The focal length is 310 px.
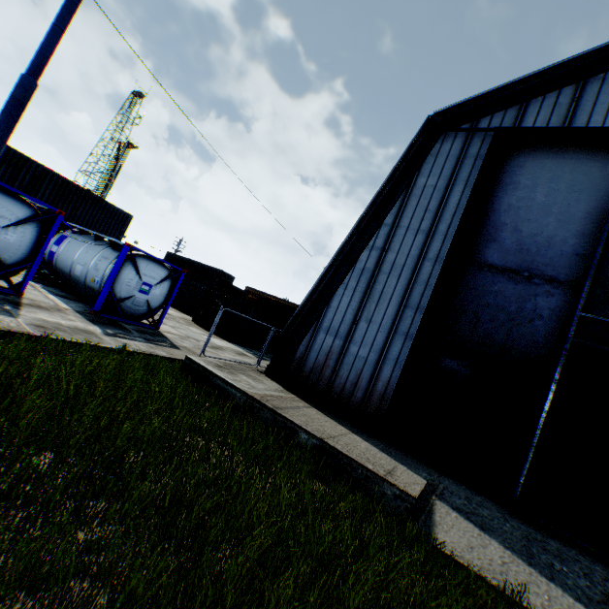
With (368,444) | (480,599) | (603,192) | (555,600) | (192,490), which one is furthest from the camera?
(603,192)

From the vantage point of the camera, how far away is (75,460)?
11.5 feet

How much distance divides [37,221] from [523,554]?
588 inches

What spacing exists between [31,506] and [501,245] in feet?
38.2

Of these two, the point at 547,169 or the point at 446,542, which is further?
the point at 547,169

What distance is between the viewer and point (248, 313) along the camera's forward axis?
2172 cm

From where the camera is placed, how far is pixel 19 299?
944 centimetres

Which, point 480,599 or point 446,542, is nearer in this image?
point 480,599

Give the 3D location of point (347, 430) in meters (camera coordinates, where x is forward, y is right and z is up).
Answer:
(8.36, 1.16, -3.39)

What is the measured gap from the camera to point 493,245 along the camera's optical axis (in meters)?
9.83

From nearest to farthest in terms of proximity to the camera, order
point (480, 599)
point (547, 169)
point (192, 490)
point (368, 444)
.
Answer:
point (192, 490)
point (480, 599)
point (368, 444)
point (547, 169)

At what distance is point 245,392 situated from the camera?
780 cm

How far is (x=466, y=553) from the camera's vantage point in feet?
17.3

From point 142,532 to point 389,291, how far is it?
357 inches

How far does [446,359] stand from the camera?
952cm

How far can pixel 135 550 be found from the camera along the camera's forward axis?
2.88 metres

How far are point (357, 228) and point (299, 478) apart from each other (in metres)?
8.54

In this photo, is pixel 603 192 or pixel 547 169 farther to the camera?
pixel 547 169

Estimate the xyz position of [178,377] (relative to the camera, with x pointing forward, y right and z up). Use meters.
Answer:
(8.49, -3.45, -2.02)

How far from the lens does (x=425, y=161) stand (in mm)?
11189

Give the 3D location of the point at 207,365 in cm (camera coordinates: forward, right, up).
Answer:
(894, -281, -176)

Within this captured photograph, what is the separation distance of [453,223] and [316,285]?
495cm

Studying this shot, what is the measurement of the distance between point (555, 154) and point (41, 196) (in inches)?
1091
